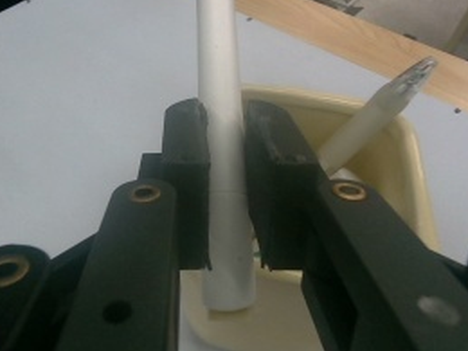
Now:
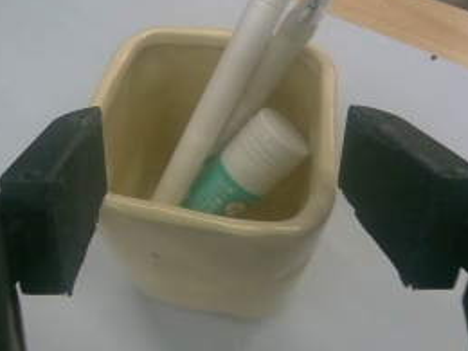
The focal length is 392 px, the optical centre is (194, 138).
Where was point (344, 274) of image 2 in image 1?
hidden
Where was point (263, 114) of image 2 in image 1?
[339, 170]
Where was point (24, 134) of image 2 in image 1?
[65, 169]
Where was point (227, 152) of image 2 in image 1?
hidden
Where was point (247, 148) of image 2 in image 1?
hidden
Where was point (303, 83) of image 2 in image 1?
[378, 143]
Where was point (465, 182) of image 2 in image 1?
on the gripper
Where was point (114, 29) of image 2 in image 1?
[149, 68]
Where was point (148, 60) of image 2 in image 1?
hidden
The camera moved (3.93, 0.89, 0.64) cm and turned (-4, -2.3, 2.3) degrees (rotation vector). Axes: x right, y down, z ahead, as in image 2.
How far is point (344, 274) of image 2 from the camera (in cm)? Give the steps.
In image 1: hidden, so can't triangulate
Depth by eye ≈ 20.2 cm
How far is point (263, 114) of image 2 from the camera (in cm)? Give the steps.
In image 1: (339, 170)
Lens distortion: small
With the camera's turn undone = (339, 170) rotated by (4, 2.3, -2.3) degrees = (357, 137)
Parallax in x = 357 - 263 = 94 px
Pixels from centre = 357 - 194 = 163 px
Depth = (focal length * move right - pixels from centre * move ahead) / parallax = (392 * 3.93 - 163 * 0.64) / 94 = (1540.56 - 104.32) / 94 = 1436.24 / 94 = 15.3 cm
